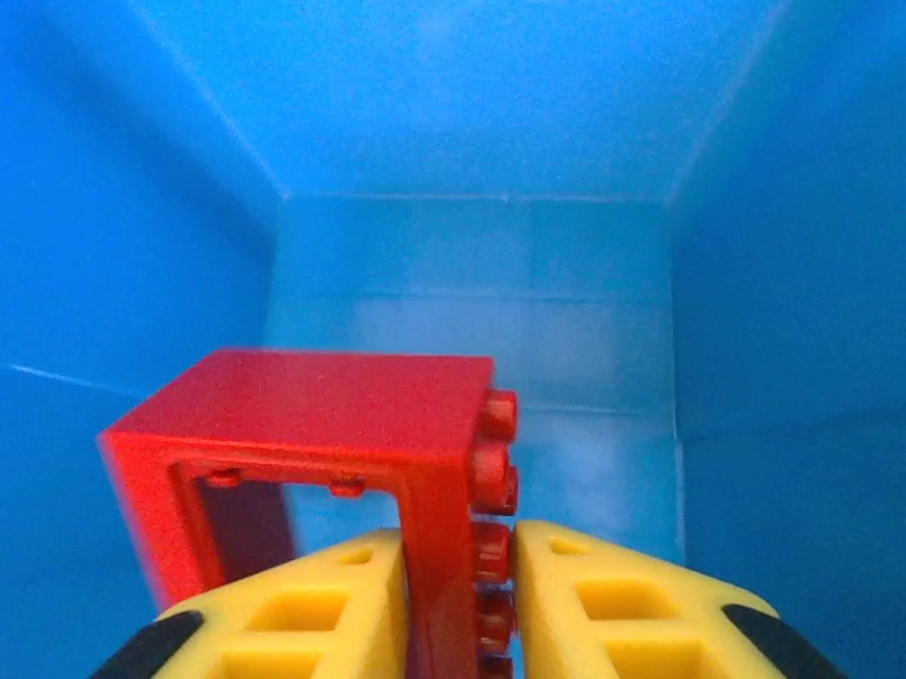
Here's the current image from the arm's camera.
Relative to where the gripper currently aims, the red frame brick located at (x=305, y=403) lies 2 cm to the left and 3 cm up.
